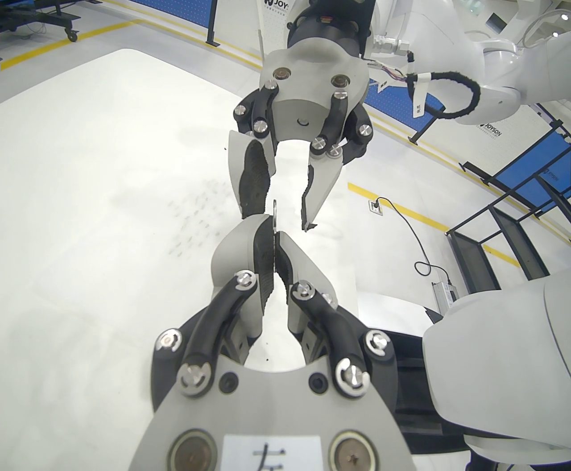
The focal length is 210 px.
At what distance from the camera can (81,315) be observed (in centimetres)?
18.3

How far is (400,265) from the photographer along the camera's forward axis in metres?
1.499

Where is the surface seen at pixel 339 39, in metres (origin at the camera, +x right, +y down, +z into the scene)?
(0.042, -0.134, 0.137)

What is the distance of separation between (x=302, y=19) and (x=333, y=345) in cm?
21.1

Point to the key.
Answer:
(275, 216)

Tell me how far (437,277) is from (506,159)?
353.1 centimetres

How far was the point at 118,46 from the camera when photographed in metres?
1.793

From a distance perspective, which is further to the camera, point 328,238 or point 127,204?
point 328,238

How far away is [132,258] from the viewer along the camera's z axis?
225mm

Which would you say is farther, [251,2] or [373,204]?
[251,2]

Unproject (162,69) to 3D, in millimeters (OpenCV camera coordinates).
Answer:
(-259, -373, 453)

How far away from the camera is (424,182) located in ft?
8.144

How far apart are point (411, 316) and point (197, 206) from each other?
802 millimetres

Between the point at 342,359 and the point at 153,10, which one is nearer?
the point at 342,359

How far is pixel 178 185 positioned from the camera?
299mm

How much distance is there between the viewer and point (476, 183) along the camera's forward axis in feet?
11.183

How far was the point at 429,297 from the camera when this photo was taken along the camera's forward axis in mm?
1418

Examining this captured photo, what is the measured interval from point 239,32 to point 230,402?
11.560 ft
